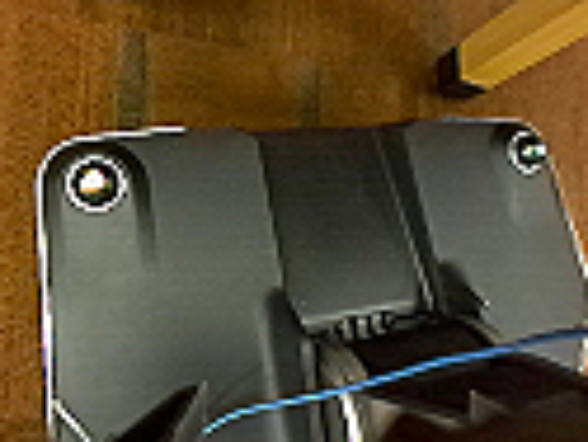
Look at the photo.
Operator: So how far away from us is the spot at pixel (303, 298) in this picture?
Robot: 457 mm
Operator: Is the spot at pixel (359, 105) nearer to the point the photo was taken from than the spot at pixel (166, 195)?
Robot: No
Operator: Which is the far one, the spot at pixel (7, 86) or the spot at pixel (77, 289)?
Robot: The spot at pixel (7, 86)
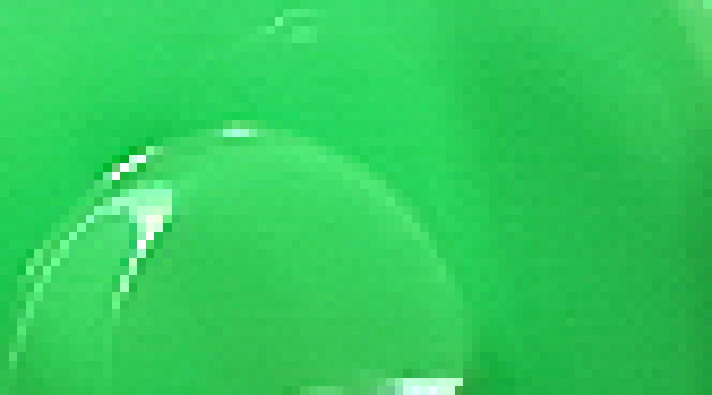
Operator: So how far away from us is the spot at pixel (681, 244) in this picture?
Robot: 77 mm
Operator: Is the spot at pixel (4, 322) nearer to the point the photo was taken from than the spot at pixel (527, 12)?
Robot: No
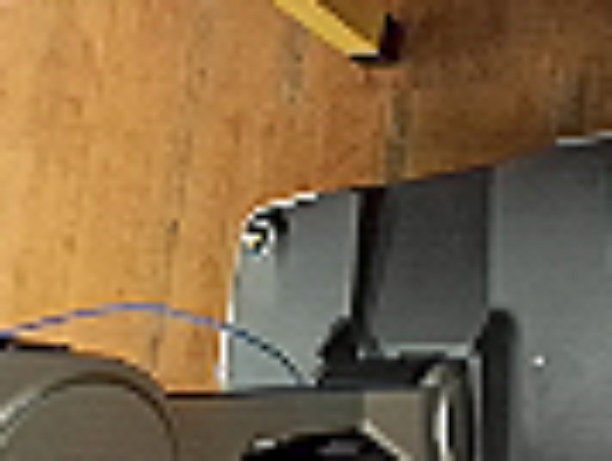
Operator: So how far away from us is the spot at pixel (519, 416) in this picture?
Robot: 568 mm
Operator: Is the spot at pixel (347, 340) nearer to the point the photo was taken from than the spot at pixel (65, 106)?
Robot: Yes
